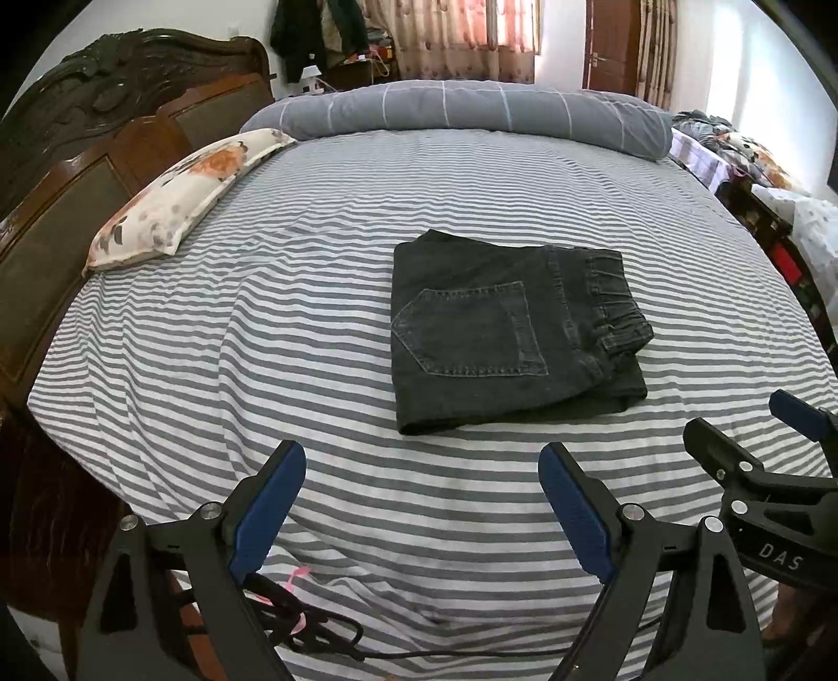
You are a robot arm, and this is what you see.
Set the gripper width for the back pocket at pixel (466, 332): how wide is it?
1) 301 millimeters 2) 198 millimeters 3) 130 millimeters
3
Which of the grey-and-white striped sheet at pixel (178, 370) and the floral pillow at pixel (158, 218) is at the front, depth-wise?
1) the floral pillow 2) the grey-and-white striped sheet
2
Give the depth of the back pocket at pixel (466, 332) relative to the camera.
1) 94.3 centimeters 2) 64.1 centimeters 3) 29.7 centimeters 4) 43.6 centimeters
3
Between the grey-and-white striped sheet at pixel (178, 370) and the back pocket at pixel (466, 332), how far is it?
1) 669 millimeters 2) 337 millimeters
2
